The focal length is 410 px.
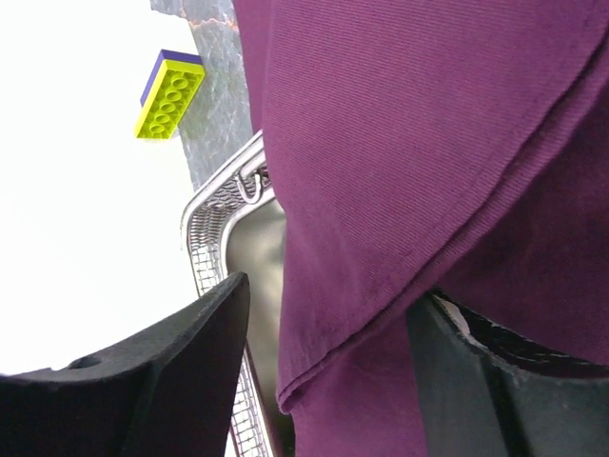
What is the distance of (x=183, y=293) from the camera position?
380 mm

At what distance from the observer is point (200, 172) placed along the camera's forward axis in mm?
363

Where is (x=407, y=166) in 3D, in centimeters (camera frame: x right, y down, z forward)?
(2.6, -1.6, 10.4)

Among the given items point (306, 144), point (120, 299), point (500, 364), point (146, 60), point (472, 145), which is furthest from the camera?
point (146, 60)

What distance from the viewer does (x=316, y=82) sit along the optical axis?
122 millimetres

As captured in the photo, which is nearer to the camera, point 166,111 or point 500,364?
point 500,364

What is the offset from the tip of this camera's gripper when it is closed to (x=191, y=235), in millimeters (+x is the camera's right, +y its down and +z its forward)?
(-70, -15, 82)

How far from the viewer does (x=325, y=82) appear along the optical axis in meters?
0.119

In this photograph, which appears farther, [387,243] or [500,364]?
[387,243]

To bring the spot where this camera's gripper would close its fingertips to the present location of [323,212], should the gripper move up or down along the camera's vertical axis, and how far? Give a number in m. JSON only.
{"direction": "up", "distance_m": 0.024}

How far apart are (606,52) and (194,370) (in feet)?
0.330

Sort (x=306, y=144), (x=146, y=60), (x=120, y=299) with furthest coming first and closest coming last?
(x=146, y=60), (x=120, y=299), (x=306, y=144)

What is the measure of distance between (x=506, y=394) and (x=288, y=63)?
11.0 centimetres

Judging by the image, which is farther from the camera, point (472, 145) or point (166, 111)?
point (166, 111)

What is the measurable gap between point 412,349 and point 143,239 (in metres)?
0.305

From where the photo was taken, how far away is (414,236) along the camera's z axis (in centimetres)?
10.3

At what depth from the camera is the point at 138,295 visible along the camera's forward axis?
1.178 ft

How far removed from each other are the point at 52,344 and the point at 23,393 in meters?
0.323

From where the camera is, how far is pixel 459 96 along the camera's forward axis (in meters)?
0.092

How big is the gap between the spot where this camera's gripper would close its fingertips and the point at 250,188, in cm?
6.3

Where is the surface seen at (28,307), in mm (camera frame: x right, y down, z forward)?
(-203, 58, 315)

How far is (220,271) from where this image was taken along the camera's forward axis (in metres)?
0.234

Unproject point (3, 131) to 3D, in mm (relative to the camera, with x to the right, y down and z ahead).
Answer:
(-236, -76, 337)

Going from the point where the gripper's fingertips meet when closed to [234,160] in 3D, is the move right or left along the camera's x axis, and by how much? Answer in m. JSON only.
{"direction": "left", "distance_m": 0.038}

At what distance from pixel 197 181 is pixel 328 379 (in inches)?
9.42

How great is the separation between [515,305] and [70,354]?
0.323 m

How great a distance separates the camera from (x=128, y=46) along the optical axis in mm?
417
